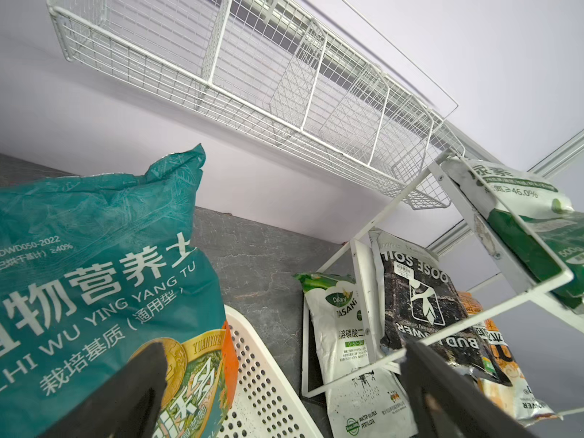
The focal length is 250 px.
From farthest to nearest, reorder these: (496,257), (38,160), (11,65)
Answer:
(38,160) → (11,65) → (496,257)

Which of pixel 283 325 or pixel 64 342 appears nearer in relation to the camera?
pixel 64 342

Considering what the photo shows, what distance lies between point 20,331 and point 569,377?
94.7cm

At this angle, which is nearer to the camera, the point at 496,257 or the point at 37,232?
the point at 37,232

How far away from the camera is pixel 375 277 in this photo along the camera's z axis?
0.413 meters

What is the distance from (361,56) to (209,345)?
41.4 centimetres

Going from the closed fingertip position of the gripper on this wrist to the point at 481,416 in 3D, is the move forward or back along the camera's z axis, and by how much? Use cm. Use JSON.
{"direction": "back", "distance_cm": 3.4}

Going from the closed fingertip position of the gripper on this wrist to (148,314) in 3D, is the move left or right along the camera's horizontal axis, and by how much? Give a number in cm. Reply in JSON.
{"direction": "left", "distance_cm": 11.5}

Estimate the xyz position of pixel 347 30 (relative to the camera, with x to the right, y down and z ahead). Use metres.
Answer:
(0.081, -0.260, 0.364)

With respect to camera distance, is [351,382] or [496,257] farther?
[351,382]

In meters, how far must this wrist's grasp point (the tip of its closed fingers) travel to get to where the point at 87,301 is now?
0.165

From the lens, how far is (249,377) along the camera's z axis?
32.9 centimetres

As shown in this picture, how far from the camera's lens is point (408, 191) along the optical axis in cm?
39.4

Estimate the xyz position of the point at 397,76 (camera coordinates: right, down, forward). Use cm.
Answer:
(18.0, -22.9, 42.8)

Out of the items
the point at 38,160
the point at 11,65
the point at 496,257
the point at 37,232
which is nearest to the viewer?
the point at 37,232

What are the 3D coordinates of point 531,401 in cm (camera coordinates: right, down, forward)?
(32.8, 23.5, 35.4)

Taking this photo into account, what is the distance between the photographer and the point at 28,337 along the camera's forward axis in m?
0.153

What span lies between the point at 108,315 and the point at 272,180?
406 millimetres

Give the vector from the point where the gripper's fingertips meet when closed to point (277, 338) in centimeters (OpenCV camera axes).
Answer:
(-2.2, 15.3, 35.0)

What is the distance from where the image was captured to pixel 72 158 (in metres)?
0.409

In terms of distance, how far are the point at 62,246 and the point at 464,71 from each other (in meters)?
0.606

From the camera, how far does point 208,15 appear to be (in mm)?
336

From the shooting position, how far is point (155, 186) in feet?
0.661

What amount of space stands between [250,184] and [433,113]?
381 millimetres

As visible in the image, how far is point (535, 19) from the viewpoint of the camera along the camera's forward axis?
41.4cm

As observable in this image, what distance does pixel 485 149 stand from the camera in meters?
0.595

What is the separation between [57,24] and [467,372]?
537 mm
